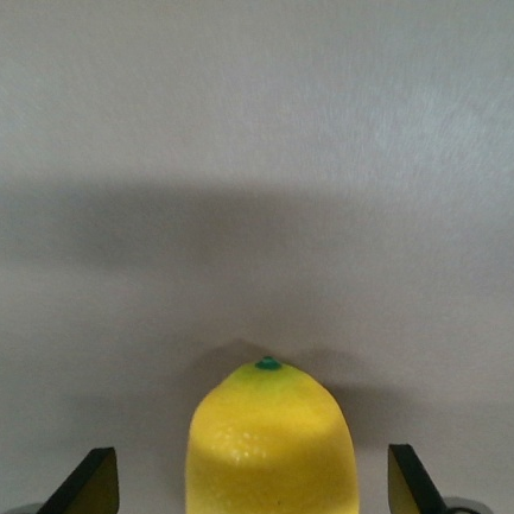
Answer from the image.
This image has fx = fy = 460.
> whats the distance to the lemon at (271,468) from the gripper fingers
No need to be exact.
The gap is 3 cm.
